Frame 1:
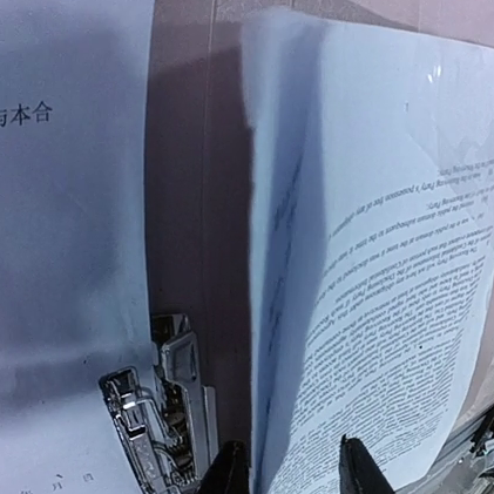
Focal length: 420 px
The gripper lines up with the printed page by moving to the left.
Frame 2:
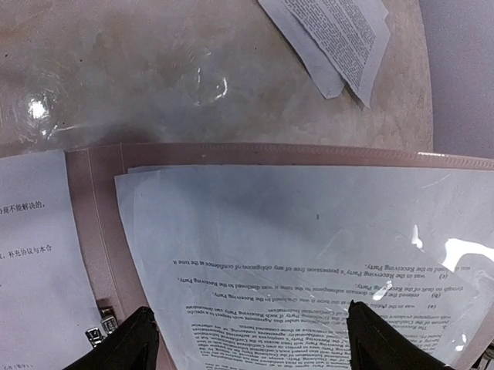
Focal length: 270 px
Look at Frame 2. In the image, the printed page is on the right.
